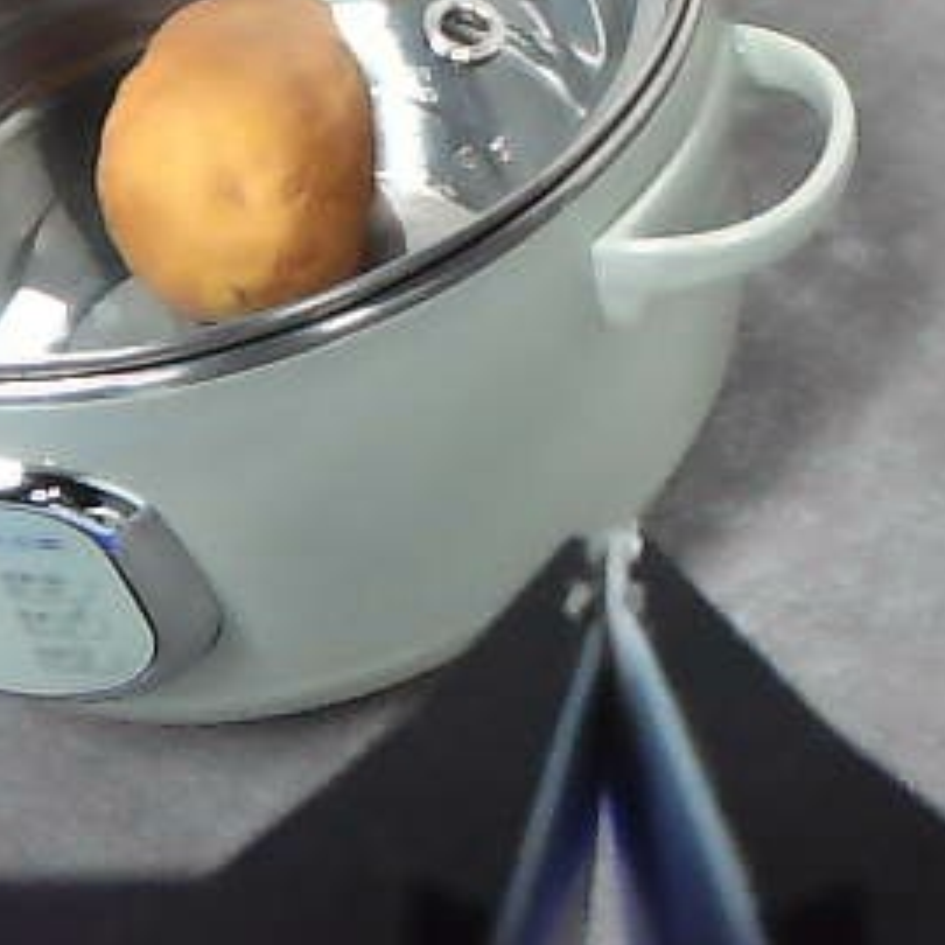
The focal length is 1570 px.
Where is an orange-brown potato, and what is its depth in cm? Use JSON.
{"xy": [236, 138], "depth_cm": 35.4}
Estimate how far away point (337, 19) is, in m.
0.415
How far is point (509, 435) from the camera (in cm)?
31.0
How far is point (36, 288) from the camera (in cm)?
42.1
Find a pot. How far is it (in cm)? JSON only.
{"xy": [8, 477], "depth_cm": 27.5}
